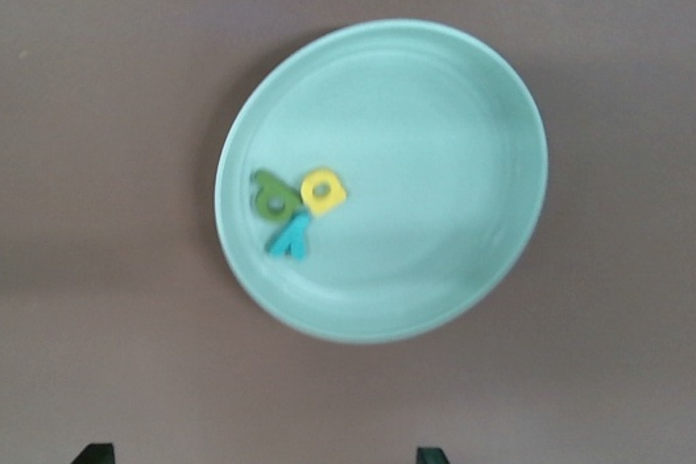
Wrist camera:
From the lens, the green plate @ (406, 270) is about 353 mm away.
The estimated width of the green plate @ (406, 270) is 198 mm.
